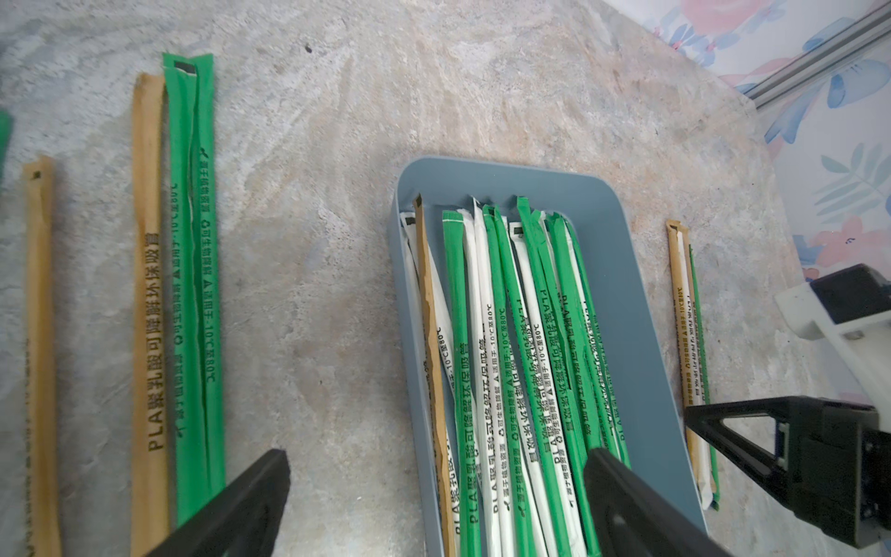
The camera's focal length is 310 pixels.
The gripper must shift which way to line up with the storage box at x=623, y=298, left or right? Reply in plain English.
The storage box at x=623, y=298 lies to the gripper's right.
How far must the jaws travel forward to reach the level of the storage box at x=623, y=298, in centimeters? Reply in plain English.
Measured along the approach axis, the fingertips are short of the storage box at x=623, y=298 by 14.2 cm.
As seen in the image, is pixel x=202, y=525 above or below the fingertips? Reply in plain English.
In the image, pixel x=202, y=525 is below the fingertips.
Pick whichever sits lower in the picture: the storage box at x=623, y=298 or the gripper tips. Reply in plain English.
In the picture, the gripper tips appear lower than the storage box at x=623, y=298.
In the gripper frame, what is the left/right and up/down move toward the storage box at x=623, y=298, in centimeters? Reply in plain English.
In the gripper's frame, pointing the fingers straight at the storage box at x=623, y=298 calls for a shift of 13.7 cm to the right and 2.9 cm down.
